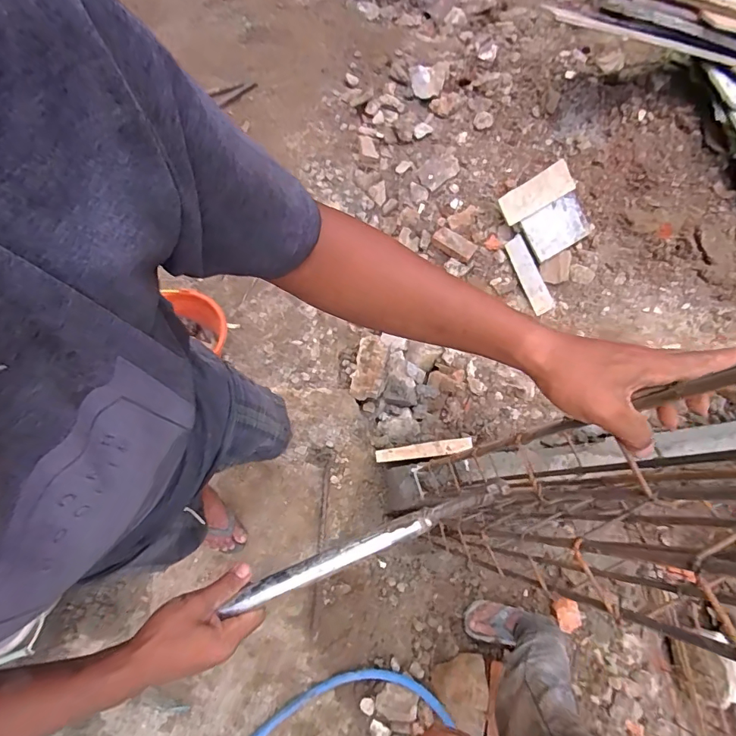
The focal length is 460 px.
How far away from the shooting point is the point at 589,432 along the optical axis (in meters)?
1.46

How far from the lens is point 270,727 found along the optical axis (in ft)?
3.87

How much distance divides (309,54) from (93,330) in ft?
6.74

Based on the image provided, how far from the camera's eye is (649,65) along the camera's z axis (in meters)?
1.69

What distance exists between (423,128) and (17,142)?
1814mm

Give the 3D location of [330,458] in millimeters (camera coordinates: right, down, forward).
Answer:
(-114, 278, 1415)

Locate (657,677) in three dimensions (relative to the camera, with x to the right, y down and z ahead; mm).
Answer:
(887, 946, 1398)

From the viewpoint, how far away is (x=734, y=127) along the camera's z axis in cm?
140.9

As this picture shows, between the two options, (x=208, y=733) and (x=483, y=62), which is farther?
(x=483, y=62)

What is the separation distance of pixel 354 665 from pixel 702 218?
1.78 metres

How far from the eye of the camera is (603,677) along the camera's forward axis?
4.528 feet

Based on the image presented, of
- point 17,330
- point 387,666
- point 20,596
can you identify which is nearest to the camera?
point 17,330

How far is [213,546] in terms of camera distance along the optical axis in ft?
4.18

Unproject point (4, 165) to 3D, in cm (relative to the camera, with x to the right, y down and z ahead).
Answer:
(-15.5, -8.7, 19.6)

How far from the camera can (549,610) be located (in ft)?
4.66

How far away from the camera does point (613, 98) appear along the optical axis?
1677 mm

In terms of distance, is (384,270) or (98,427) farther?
(384,270)

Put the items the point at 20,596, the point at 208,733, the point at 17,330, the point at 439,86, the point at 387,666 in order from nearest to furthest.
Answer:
the point at 17,330 < the point at 20,596 < the point at 208,733 < the point at 387,666 < the point at 439,86

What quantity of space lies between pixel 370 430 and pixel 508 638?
0.73 metres

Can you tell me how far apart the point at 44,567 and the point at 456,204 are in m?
1.64

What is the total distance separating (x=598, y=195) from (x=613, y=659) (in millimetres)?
1530

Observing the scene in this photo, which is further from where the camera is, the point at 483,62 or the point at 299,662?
the point at 483,62

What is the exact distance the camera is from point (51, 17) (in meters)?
0.20
